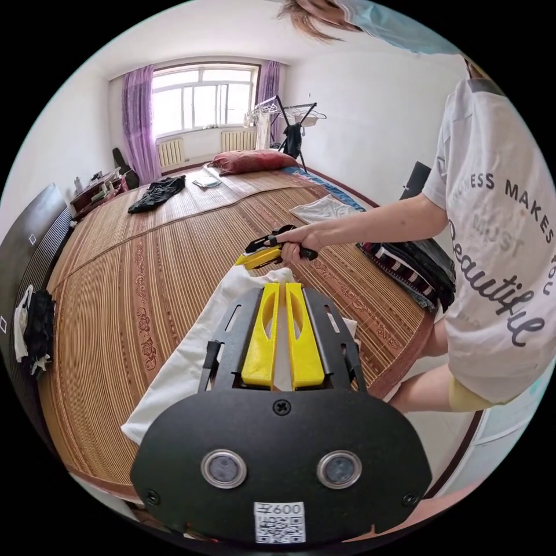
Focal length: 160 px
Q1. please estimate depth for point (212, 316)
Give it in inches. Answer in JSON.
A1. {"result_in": 19.0}

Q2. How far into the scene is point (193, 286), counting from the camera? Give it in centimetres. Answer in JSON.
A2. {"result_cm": 55.1}

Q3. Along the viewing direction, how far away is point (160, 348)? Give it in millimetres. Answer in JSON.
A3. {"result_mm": 400}

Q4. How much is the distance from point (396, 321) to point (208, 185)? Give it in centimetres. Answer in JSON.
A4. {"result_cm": 141.5}

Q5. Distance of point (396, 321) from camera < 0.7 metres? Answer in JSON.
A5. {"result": true}

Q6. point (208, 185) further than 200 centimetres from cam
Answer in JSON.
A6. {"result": false}

